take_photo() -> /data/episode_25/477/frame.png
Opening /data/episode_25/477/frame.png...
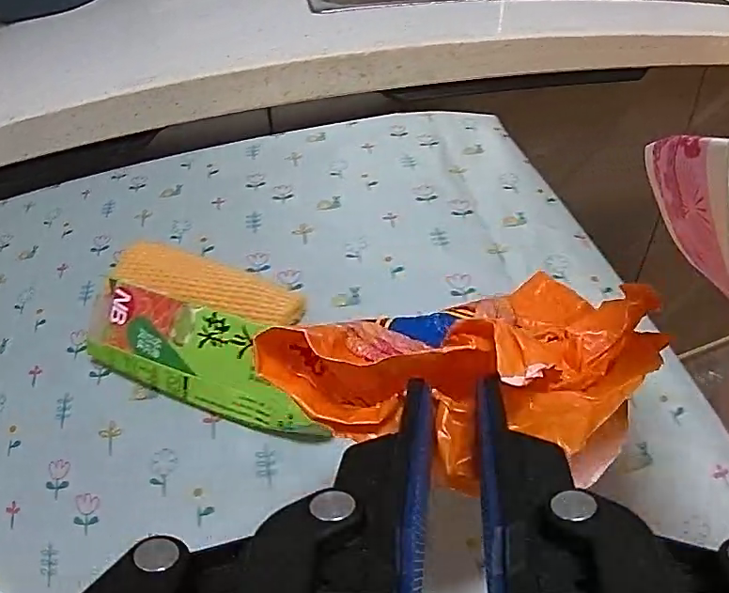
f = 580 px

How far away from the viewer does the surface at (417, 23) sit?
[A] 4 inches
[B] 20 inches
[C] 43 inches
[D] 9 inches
[B] 20 inches

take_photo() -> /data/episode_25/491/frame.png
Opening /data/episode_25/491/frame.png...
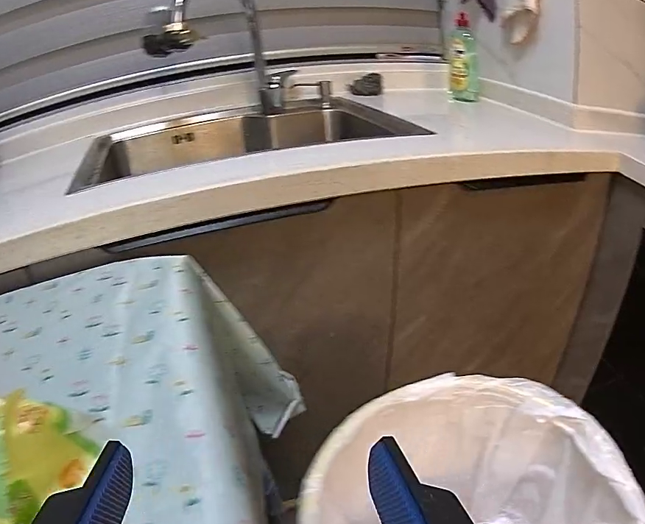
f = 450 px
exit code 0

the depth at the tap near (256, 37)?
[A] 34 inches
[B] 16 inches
[A] 34 inches

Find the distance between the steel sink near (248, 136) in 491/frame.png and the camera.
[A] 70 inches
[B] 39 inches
[B] 39 inches

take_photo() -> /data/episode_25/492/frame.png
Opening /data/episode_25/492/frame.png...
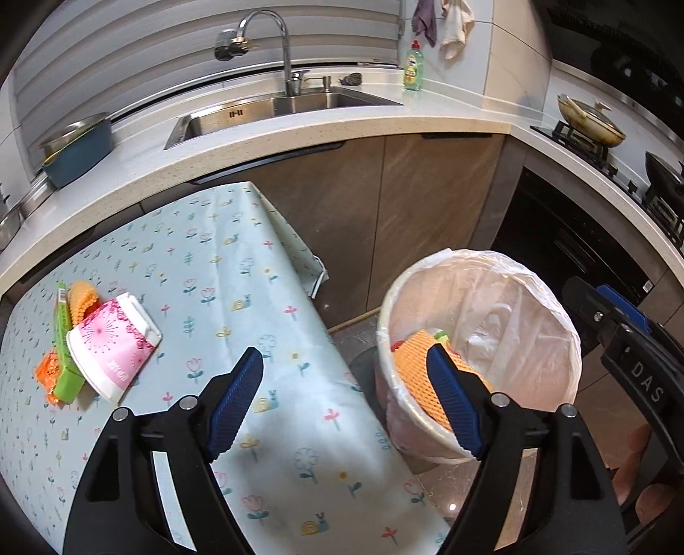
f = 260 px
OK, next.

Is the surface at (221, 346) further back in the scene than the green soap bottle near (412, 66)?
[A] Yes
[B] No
[B] No

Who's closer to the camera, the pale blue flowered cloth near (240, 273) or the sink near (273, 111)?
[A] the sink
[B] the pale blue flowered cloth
[B] the pale blue flowered cloth

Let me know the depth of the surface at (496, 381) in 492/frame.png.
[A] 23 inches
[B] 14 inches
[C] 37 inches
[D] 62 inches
[B] 14 inches

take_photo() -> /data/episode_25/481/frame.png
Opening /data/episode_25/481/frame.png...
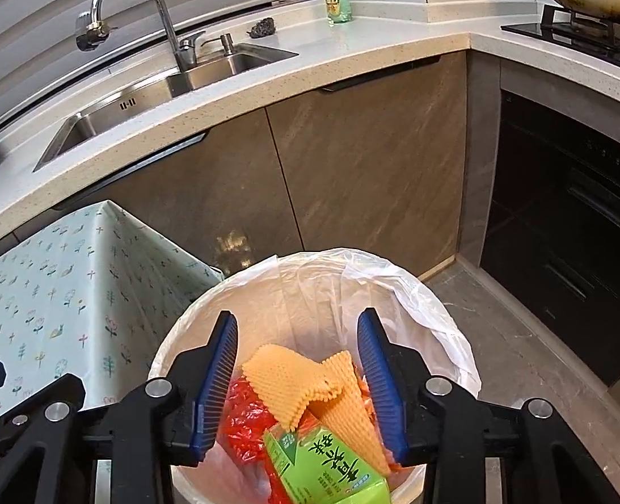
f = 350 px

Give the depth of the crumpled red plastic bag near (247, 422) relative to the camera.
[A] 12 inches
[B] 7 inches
[A] 12 inches

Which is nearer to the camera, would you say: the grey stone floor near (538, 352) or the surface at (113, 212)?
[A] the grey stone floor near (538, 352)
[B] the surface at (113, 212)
[B] the surface at (113, 212)

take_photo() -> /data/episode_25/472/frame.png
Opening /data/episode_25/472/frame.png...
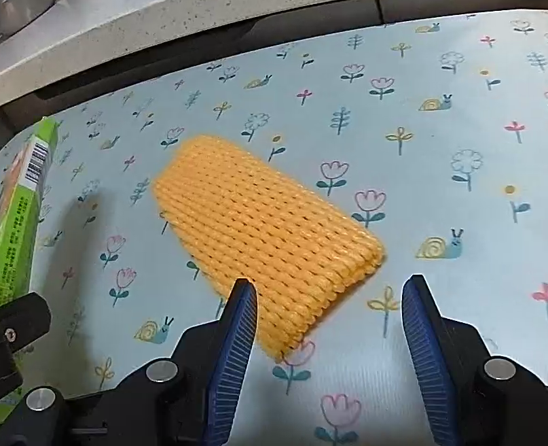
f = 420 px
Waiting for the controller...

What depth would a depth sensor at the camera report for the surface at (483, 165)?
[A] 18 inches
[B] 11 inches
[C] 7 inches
[C] 7 inches

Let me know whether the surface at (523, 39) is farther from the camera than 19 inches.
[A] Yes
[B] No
[B] No

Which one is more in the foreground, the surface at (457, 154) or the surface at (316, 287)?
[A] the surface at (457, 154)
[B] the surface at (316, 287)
[B] the surface at (316, 287)

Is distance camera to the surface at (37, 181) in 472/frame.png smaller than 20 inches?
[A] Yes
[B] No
[A] Yes

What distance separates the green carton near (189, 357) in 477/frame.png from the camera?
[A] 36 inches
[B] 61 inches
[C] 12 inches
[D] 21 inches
[C] 12 inches

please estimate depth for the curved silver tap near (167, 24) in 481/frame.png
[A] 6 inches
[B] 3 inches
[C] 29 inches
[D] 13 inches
[C] 29 inches

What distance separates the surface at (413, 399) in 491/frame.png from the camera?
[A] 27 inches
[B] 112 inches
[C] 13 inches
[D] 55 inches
[C] 13 inches

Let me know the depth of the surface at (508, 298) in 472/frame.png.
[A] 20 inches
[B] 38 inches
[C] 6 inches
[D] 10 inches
[C] 6 inches

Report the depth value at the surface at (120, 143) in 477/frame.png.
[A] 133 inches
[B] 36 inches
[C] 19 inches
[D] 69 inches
[C] 19 inches

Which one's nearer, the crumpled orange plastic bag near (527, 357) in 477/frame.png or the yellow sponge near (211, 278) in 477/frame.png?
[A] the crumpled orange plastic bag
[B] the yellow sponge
[A] the crumpled orange plastic bag

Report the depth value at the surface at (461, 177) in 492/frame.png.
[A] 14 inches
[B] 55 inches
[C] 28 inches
[C] 28 inches

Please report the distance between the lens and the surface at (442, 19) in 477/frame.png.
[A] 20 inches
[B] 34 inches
[A] 20 inches

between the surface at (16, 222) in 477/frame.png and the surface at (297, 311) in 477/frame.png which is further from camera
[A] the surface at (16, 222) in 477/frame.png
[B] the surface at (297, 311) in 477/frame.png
[A] the surface at (16, 222) in 477/frame.png

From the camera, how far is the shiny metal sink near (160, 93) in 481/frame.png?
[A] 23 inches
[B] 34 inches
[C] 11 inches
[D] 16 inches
[B] 34 inches

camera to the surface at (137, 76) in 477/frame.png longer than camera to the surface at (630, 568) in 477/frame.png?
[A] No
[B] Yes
[B] Yes

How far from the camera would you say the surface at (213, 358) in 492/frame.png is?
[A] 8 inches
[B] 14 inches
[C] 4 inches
[A] 8 inches

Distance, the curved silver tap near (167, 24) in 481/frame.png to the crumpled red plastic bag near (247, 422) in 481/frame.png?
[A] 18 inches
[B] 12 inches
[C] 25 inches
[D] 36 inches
[D] 36 inches

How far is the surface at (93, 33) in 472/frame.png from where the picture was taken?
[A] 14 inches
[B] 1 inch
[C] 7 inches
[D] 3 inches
[A] 14 inches

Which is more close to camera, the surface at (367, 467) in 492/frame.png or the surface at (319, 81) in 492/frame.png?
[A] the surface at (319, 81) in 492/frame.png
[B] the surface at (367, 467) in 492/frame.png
[B] the surface at (367, 467) in 492/frame.png

